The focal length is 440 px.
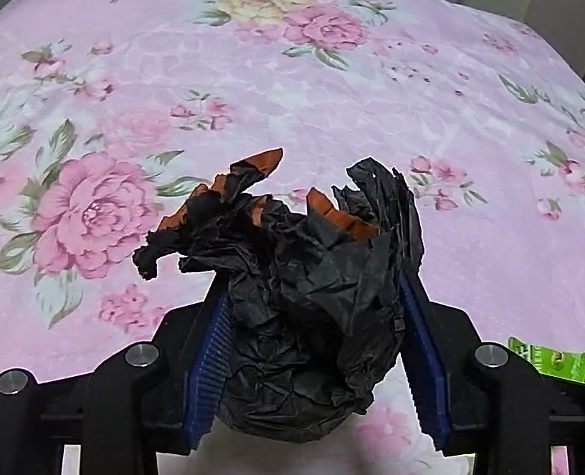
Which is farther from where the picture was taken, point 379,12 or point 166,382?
point 379,12

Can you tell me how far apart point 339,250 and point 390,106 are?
0.809 ft

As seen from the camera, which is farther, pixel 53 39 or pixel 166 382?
pixel 53 39

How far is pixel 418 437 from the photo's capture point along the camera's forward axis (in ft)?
0.579

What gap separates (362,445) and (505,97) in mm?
312

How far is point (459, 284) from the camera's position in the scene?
228 millimetres

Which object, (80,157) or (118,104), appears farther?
(118,104)

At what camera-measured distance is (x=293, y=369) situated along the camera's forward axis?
102 mm

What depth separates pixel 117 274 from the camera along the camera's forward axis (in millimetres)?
209

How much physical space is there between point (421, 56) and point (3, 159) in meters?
0.353

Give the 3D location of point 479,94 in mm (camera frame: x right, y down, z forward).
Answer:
(161, -119, 341)

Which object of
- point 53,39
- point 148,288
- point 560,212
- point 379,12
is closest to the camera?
point 148,288

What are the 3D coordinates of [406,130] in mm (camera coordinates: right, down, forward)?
(82, -76, 304)

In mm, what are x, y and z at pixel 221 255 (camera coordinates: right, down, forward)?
(-17, 4, 105)

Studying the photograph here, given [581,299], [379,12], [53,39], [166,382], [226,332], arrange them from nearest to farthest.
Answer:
[166,382] < [226,332] < [581,299] < [53,39] < [379,12]

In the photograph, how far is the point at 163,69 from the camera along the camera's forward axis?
0.310m

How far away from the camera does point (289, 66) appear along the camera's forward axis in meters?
0.331

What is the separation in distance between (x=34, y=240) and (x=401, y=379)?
0.200m

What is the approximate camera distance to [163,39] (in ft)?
1.090

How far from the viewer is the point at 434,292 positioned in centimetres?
22.4

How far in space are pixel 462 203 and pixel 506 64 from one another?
226mm

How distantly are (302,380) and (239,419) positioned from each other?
2.2 cm

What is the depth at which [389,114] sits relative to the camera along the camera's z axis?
1.021ft
